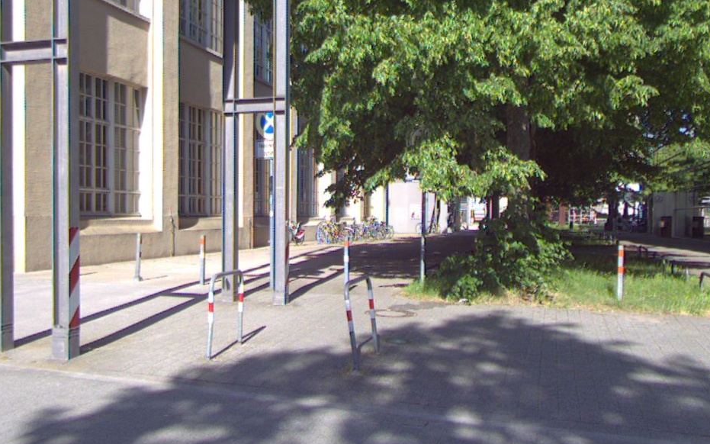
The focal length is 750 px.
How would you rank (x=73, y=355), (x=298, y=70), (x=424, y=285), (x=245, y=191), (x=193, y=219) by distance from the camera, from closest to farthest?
(x=73, y=355) → (x=424, y=285) → (x=298, y=70) → (x=193, y=219) → (x=245, y=191)

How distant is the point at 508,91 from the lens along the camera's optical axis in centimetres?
949

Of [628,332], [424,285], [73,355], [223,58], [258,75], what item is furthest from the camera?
[258,75]

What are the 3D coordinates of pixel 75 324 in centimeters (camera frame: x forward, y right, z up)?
(892, -343, -121)

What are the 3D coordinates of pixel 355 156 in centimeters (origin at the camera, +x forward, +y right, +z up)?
(1939, -2, 161)

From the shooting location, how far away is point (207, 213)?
2492 centimetres

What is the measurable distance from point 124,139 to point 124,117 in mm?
597

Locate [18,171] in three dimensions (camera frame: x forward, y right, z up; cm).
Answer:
(1528, -712, 104)

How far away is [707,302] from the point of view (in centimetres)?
1160

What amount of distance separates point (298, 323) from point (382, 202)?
45.3m

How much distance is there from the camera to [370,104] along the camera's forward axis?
14.0 meters

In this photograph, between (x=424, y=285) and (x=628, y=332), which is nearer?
(x=628, y=332)

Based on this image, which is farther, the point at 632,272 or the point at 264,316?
the point at 632,272

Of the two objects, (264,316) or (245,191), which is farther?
(245,191)

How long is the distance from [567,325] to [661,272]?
750cm

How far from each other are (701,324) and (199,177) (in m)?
18.1

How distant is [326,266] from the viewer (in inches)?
698

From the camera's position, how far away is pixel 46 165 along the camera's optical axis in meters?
7.39

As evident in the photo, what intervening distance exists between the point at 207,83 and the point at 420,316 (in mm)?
17087

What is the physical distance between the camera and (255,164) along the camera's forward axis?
31.2 metres

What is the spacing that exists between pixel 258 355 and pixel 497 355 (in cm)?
253

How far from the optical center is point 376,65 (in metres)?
10.1

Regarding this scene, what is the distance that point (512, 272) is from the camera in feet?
39.8
